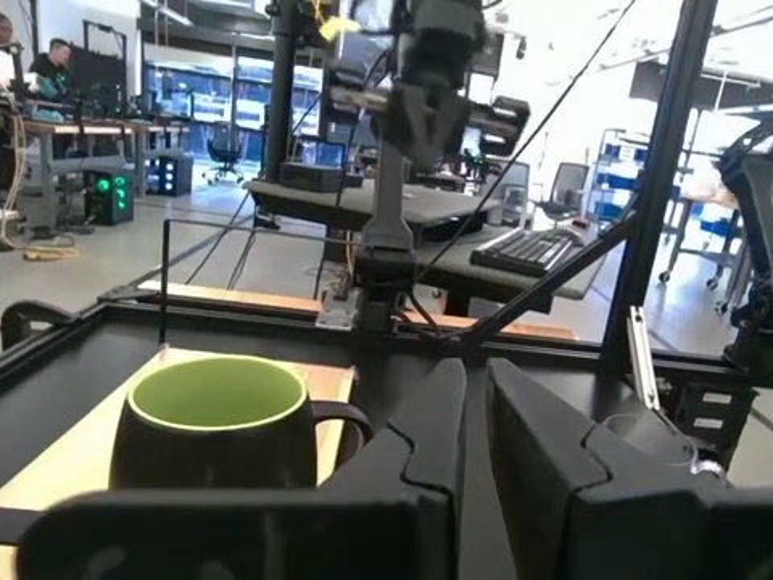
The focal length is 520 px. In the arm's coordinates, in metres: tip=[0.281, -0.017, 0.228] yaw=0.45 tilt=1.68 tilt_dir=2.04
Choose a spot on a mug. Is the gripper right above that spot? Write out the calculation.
Mug: pixel (190, 451)
Going straight down, the gripper lands: below the picture
Offset right in the picture: about -0.102 m
Offset up in the picture: about 0.098 m
Picture right, in the arm's axes = (cos(yaw), sin(yaw)) = (cos(0.45), sin(0.45)) = (0.900, 0.435)
Picture up, in the arm's axes = (-sin(yaw), cos(yaw)) = (-0.435, 0.900)
Move = offset right * picture right + offset up * picture up = -0.102 * (0.900, 0.435) + 0.098 * (-0.435, 0.900) = (-0.134, 0.044) m
Goal = tip + move = (0.281, -0.017) + (-0.134, 0.044) = (0.147, 0.027) m
Length of the move = sqrt((-0.134)^2 + 0.044^2) = 0.141 m
Lined up (within 0.02 m)? 0.141 >= 0.02, so no
